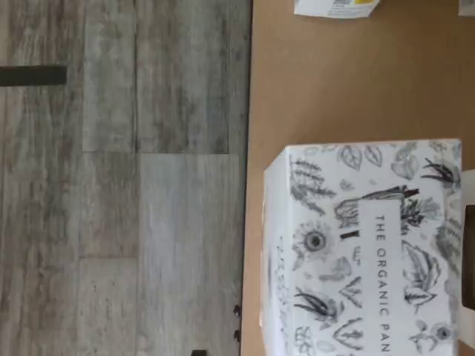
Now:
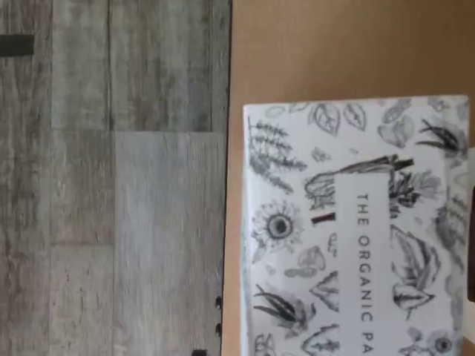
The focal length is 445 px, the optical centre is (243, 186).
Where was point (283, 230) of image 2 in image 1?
[317, 244]
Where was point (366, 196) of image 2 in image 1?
[382, 218]
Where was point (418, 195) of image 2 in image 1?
[423, 217]
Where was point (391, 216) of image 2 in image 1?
[402, 233]
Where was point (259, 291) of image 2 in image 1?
[298, 292]
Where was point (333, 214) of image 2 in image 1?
[357, 232]
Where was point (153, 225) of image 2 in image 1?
[174, 239]
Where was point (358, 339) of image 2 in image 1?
[378, 329]
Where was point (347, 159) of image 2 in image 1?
[368, 189]
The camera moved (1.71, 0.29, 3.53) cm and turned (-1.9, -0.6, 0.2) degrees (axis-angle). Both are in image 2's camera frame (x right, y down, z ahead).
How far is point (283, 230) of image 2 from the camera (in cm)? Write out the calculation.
In image 1: (317, 244)
Lens distortion: small
With the camera's turn undone = (317, 244) rotated by (1.9, 0.6, -0.2) degrees = (322, 229)
Parallax in x = 322 − 283 = 39 px
Pixels from centre = 322 − 243 = 79 px
Depth = (focal length × move right − pixels from centre × move ahead) / parallax = (445 × 1.71 − 79 × 3.53) / 39 = (760.95 − 278.87) / 39 = 482.08 / 39 = 12.4 cm
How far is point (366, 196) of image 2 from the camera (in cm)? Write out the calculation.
In image 1: (382, 218)
Lens distortion: small
With the camera's turn undone = (382, 218) rotated by (1.9, 0.6, -0.2) degrees = (387, 203)
Parallax in x = 387 − 366 = 21 px
Pixels from centre = 387 − 243 = 144 px
Depth = (focal length × move right − pixels from centre × move ahead) / parallax = (445 × 1.71 − 144 × 3.53) / 21 = (760.95 − 508.32) / 21 = 252.63 / 21 = 12.0 cm
